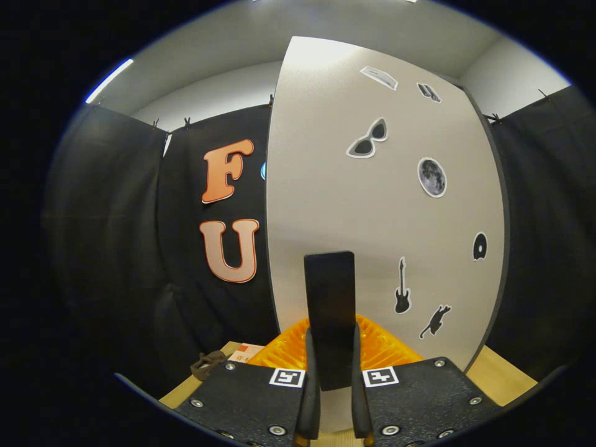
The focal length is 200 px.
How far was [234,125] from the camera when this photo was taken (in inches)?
35.90

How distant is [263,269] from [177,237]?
1.693 feet

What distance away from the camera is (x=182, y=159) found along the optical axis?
0.955 m

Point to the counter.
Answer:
(498,375)

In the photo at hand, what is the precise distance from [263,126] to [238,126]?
0.491 feet

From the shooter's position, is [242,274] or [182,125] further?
[182,125]

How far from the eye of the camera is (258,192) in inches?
33.36

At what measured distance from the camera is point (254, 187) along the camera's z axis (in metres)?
0.855

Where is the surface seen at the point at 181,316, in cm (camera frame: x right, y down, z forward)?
(-66.4, 55.1, 86.2)

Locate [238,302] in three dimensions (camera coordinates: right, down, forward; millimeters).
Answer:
(-294, 414, 868)

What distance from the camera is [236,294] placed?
34.27 inches

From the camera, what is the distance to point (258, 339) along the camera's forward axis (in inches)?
33.51

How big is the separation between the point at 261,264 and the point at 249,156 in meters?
0.549

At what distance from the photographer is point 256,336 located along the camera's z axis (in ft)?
2.798

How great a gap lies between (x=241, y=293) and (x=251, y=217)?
0.400 metres

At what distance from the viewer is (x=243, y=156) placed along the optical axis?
881mm

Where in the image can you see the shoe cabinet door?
[383, 205]
